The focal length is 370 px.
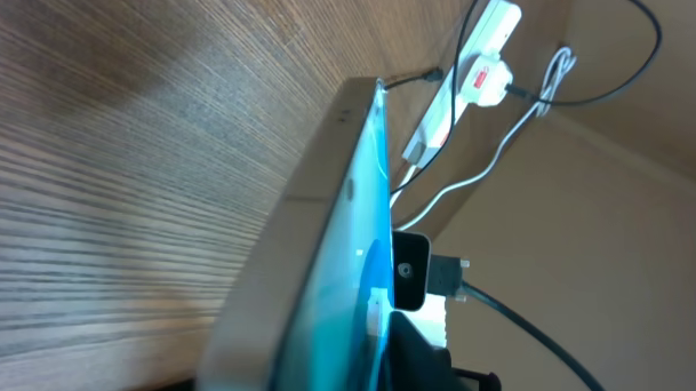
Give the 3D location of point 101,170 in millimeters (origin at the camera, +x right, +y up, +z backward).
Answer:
(-134, 13, -198)

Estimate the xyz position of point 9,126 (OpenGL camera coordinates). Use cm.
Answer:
(-14.6, 3.0, -15.7)

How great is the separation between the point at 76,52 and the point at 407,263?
0.186m

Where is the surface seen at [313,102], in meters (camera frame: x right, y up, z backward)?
(-0.027, 0.073, -0.292)

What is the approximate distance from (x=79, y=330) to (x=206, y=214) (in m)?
0.119

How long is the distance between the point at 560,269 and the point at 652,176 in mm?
272

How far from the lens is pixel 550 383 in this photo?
2.463 ft

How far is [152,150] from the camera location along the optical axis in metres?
0.214

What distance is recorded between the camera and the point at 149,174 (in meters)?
0.222

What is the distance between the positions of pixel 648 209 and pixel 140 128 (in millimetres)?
931

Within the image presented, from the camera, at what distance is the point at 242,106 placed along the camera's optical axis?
243 millimetres

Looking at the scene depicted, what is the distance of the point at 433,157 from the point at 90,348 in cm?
38.0

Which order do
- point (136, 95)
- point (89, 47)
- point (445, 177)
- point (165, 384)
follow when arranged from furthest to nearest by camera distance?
point (445, 177) > point (165, 384) > point (136, 95) > point (89, 47)

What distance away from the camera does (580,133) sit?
0.851m

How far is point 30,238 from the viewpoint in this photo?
0.192 metres

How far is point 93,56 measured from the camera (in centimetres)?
16.4

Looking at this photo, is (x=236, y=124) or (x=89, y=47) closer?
(x=89, y=47)

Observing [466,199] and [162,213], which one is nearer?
[162,213]

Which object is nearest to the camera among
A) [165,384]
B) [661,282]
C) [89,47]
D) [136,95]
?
[89,47]

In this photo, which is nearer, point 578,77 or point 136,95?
point 136,95

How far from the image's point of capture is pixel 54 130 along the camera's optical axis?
0.170 metres

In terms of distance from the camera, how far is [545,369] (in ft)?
2.491

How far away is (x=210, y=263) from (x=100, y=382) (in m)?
0.136
